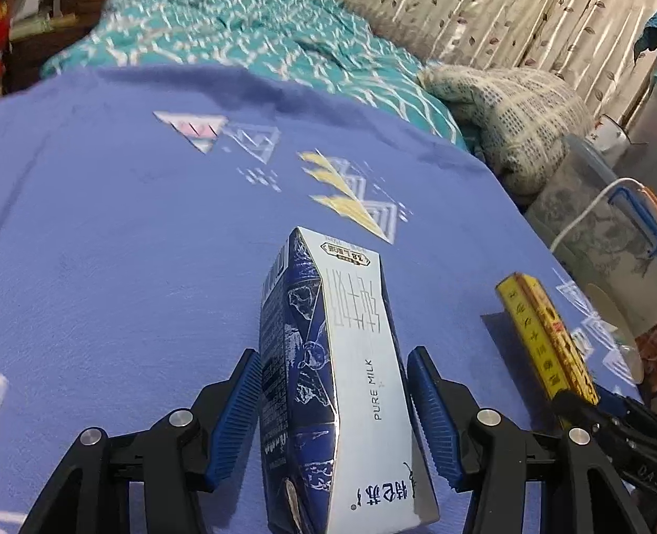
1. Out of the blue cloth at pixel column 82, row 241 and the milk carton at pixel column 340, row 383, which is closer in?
The milk carton, I think.
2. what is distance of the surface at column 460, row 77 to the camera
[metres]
I'd say 0.636 m.
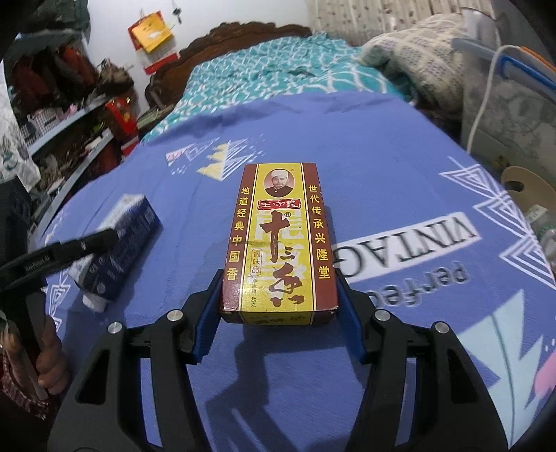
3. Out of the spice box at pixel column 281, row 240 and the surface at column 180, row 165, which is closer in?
The spice box at pixel column 281, row 240, I think.
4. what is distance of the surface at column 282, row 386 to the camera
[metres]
I'd say 0.102 m.
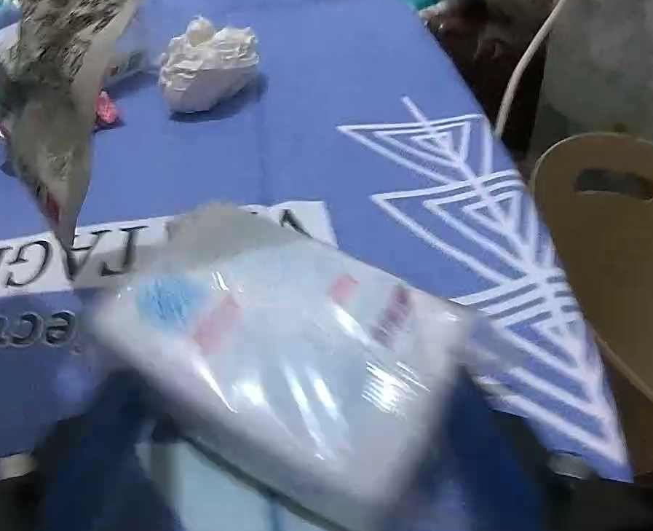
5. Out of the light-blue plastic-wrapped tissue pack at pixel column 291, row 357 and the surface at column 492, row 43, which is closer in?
The light-blue plastic-wrapped tissue pack at pixel column 291, row 357, I think.
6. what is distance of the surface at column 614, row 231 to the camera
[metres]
I'd say 0.287 m.
